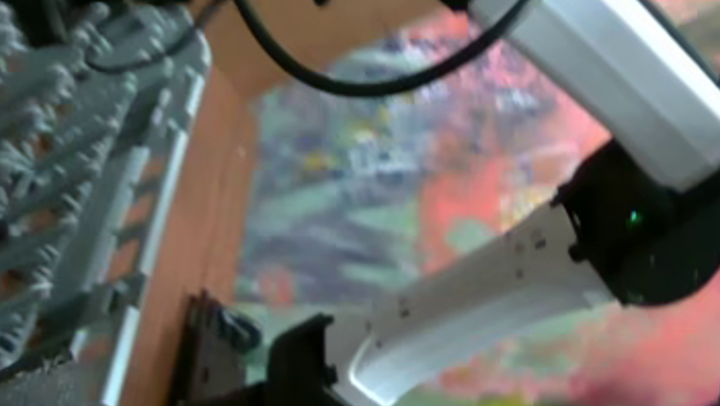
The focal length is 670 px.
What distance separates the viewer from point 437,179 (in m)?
1.10

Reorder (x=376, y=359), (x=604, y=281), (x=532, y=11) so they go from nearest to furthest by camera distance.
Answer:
(x=532, y=11)
(x=604, y=281)
(x=376, y=359)

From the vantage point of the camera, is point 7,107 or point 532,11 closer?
point 532,11

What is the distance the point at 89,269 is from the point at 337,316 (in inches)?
6.70

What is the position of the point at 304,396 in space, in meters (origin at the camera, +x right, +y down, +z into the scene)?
(-0.037, 0.131, 0.468)

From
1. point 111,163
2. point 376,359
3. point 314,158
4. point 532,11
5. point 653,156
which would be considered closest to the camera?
point 532,11

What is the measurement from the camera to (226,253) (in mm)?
750

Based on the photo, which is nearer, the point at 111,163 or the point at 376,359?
the point at 376,359

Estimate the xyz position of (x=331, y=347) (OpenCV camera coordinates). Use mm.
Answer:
(-19, 100, 477)

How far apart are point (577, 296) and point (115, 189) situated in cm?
34.4

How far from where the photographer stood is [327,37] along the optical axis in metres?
0.91

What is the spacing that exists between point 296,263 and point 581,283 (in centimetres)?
82.2

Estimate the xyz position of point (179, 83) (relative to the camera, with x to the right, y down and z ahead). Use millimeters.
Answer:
(-169, -114, 631)

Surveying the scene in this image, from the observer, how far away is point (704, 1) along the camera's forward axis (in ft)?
3.00

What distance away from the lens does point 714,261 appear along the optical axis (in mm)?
384

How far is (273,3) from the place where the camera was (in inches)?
34.42

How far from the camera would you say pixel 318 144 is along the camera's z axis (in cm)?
105.0

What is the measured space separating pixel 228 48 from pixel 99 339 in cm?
58.7

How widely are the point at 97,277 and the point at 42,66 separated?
183 mm

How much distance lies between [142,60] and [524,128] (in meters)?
0.63

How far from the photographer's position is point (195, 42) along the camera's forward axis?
0.67m

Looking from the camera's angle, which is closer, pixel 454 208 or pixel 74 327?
pixel 74 327

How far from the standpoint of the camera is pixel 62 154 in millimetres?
518
